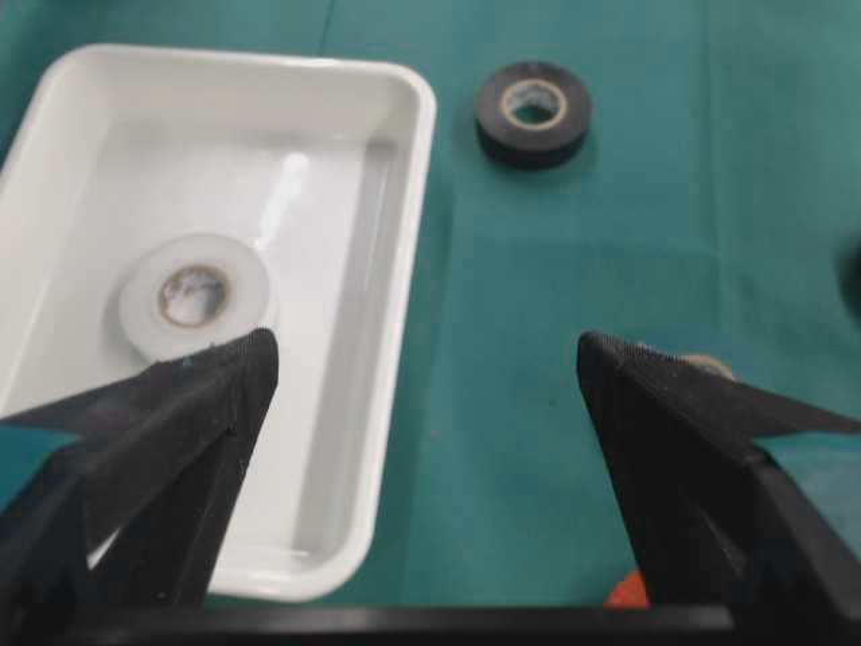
The breadth of the black tape is about 6.4 cm.
The distance between the lens and the black tape is 50.7 cm.
